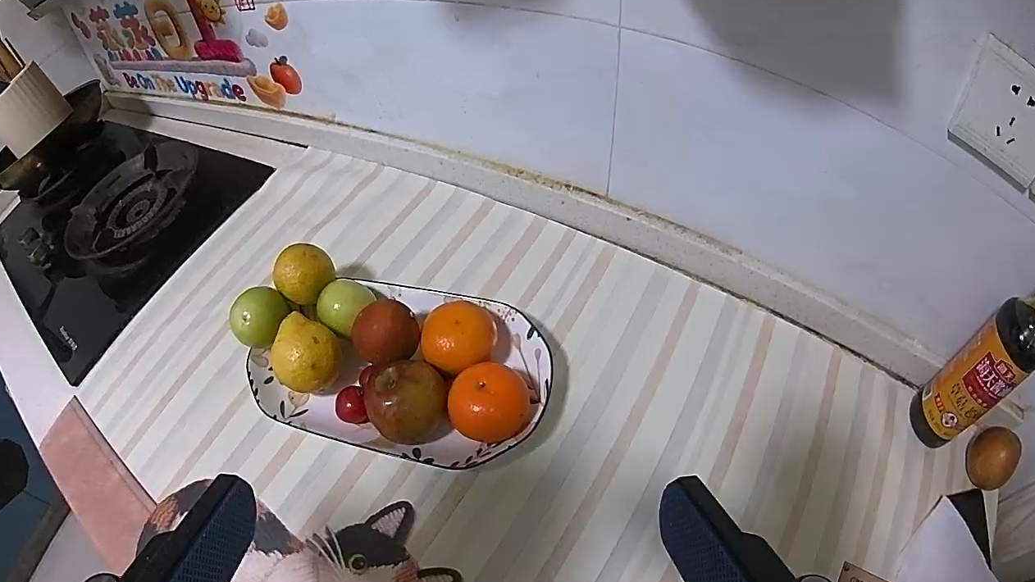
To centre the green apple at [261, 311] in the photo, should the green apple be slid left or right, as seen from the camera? Right
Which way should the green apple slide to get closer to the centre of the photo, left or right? Right
